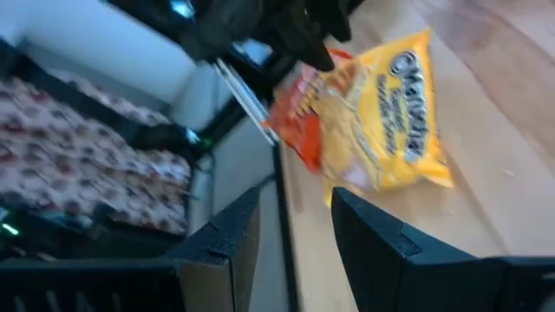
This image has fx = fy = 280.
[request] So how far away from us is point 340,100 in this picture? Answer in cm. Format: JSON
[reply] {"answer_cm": 25.8}
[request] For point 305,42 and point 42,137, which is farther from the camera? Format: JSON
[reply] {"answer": "point 42,137"}
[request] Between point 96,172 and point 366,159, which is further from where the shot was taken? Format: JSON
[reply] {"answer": "point 96,172"}
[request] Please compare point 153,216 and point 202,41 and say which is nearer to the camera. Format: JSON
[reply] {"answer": "point 202,41"}
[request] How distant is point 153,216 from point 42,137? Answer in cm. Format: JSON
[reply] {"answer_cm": 96.3}
